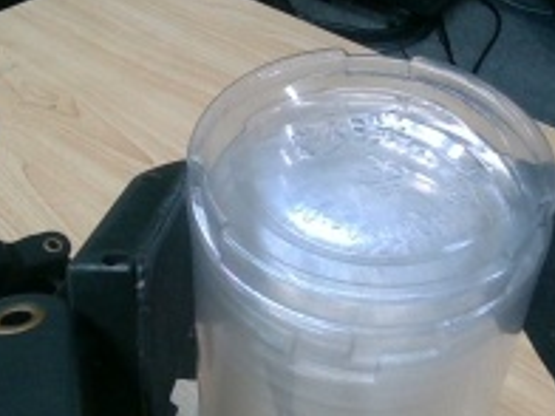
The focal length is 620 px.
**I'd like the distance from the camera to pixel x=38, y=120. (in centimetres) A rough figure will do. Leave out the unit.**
39

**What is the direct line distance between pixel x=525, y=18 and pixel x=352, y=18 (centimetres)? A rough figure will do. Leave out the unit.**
56

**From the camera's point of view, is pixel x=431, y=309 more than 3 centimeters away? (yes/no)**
yes

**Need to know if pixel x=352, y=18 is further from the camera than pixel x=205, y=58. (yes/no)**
yes

